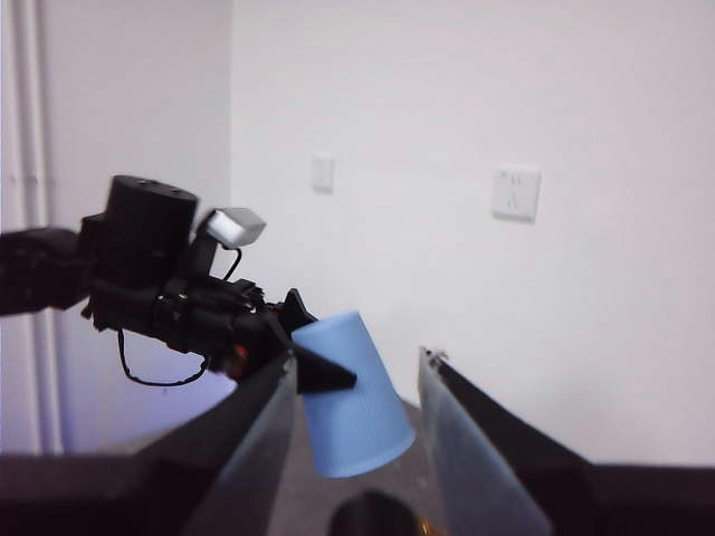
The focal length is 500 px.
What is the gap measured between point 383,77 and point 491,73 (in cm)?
25.1

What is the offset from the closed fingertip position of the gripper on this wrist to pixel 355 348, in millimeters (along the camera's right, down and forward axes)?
(-8, 36, 245)

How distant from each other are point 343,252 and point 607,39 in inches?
27.08

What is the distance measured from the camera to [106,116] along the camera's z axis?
1.197m

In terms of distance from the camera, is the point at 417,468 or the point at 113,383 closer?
the point at 417,468

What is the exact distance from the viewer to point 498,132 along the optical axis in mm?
901

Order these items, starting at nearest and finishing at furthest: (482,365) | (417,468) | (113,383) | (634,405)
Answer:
(634,405)
(417,468)
(482,365)
(113,383)

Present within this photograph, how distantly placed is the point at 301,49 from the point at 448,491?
4.078ft

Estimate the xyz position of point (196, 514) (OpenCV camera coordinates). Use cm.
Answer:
(-2.3, 3.3, 6.8)

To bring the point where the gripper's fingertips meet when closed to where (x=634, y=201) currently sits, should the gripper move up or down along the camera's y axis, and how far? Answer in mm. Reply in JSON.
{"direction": "up", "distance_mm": 123}

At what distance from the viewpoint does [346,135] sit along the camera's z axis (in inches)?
45.41

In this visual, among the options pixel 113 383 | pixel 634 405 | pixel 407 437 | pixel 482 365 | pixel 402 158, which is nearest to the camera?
pixel 407 437

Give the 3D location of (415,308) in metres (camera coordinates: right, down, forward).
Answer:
(0.104, 0.091, 1.078)

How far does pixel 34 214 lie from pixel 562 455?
134.0 cm

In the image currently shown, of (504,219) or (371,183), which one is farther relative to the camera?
(371,183)

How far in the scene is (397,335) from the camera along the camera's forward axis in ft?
3.684

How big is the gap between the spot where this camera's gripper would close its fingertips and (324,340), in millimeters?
246

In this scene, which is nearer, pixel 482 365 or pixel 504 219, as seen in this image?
pixel 504 219

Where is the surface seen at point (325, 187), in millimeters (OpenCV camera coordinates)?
(-100, -195, 1231)

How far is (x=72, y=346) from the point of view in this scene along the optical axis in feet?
4.335

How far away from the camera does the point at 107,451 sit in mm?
883

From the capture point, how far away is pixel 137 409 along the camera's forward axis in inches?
58.23

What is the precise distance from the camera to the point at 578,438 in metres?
0.861

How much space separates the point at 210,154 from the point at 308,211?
361 millimetres

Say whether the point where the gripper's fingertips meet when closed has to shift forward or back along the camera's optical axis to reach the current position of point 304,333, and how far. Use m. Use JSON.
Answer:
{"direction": "forward", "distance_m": 0.248}

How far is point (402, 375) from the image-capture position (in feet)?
3.693

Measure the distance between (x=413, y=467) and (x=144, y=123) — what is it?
3.360 ft
